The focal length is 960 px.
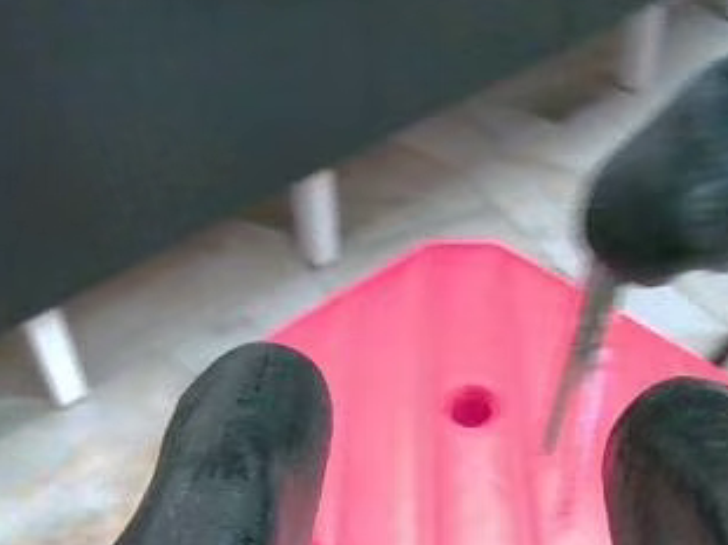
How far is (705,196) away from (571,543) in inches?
15.19

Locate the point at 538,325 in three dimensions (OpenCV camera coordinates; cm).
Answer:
(10.9, 3.3, 59.4)

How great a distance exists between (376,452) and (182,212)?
57.1cm

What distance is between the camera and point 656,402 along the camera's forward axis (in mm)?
99

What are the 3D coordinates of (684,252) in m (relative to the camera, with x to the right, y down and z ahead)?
(0.037, -0.002, 0.111)

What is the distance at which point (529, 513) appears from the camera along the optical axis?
477 mm

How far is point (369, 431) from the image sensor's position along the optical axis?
52.8cm

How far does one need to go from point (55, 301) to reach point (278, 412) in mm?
929

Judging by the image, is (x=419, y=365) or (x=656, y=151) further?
(x=419, y=365)

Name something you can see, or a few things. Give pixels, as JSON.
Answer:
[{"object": "keys", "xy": [585, 341]}]

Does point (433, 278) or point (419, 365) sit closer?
point (419, 365)

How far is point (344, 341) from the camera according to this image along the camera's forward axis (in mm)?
589

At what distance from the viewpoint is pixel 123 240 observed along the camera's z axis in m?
0.989

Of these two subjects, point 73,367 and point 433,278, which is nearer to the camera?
point 433,278

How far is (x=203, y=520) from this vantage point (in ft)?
0.217

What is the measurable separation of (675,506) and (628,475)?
16mm

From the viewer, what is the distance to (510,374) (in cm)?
56.0

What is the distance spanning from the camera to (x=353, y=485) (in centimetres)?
49.7
